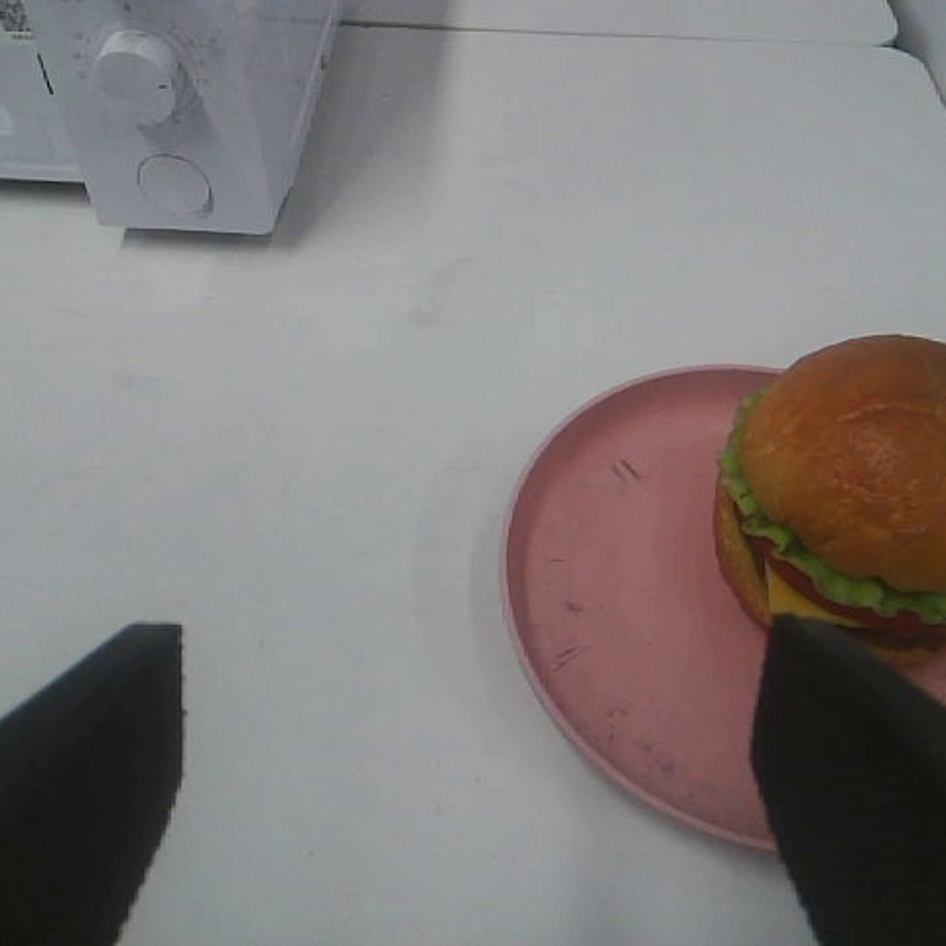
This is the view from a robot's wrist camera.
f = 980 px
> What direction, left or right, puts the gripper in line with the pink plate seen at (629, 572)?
From what I can see, right.
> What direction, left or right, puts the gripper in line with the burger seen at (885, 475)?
From what I can see, right.
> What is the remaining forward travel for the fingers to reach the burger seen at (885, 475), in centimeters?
Looks like 18.5 cm.
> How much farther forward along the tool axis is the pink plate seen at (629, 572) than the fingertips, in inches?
Around 9.8 in to go.
